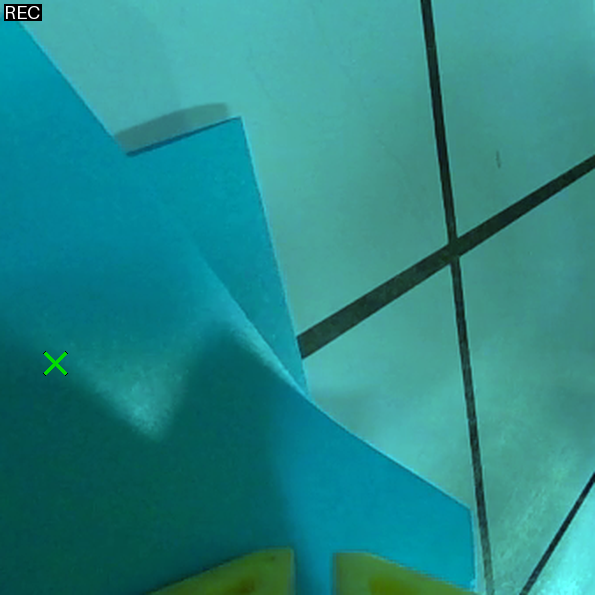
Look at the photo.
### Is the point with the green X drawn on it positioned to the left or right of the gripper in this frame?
Left.

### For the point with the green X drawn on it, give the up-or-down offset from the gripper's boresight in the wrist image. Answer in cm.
Up 4.0 centimeters.

